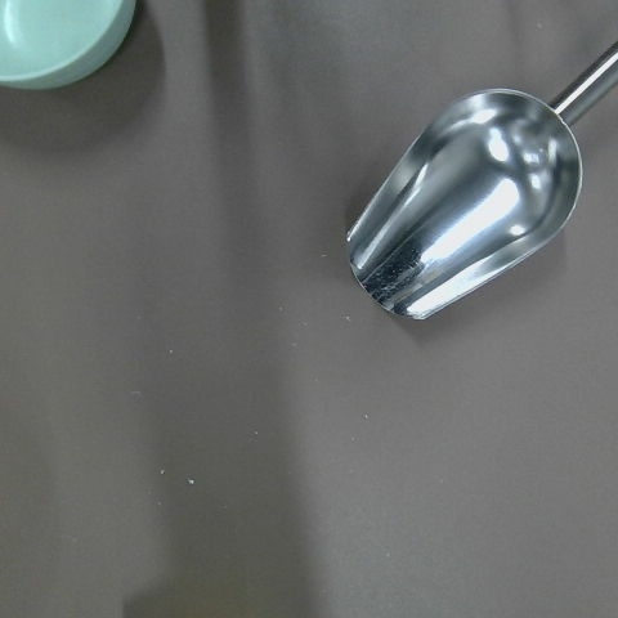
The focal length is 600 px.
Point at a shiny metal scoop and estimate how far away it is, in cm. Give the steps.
Position in the image: (469, 198)
Endpoints: (476, 92), (578, 194)
Size in the image = √((578 − 476)² + (194 − 92)²) = 144 px
Actual size ≈ 8.1 cm
Distance = focal length × actual size / size in the image = 600 × 8.1 / 144 = 33.8 cm
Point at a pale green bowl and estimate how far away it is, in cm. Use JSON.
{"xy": [27, 32], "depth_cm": 38.2}
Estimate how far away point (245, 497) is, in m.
0.374
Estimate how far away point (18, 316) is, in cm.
38.2
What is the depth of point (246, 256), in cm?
38.0
